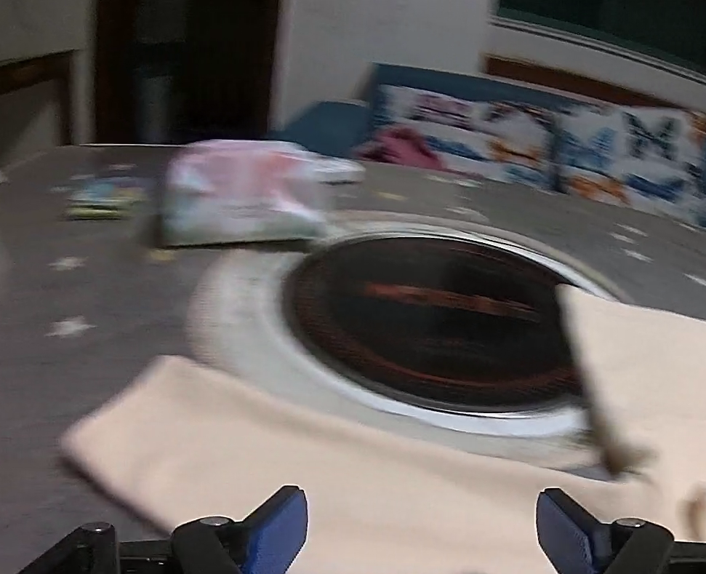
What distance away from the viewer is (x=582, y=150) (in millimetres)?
1760

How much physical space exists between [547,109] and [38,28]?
2.185 metres

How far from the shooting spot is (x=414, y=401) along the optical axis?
26.0 centimetres

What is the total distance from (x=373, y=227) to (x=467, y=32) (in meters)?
1.744

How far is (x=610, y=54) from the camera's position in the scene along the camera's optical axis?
2.179 metres

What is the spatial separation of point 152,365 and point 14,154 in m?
2.497

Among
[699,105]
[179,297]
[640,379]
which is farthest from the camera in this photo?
[699,105]

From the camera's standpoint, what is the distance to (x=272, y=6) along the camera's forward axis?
6.194 feet

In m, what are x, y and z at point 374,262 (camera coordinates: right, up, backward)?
(0.016, 0.019, -0.405)

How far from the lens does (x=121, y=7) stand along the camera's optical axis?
6.547 feet

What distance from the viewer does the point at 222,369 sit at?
0.878 ft

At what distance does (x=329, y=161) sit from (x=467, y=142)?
1296mm

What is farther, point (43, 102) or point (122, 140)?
point (122, 140)

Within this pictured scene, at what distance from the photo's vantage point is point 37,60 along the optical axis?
1740 millimetres

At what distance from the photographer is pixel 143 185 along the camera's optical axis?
526mm

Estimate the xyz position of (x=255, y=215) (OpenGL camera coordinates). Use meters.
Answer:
(-0.072, 0.053, -0.391)

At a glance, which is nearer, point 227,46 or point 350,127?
point 350,127

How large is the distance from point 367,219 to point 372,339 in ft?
0.633

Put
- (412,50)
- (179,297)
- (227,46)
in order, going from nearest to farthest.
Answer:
(179,297)
(412,50)
(227,46)

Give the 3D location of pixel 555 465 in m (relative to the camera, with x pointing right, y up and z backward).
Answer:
(0.090, -0.079, -0.220)

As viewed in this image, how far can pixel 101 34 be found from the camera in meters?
1.958

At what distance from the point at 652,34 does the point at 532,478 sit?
2952mm

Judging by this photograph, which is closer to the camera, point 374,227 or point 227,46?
point 374,227
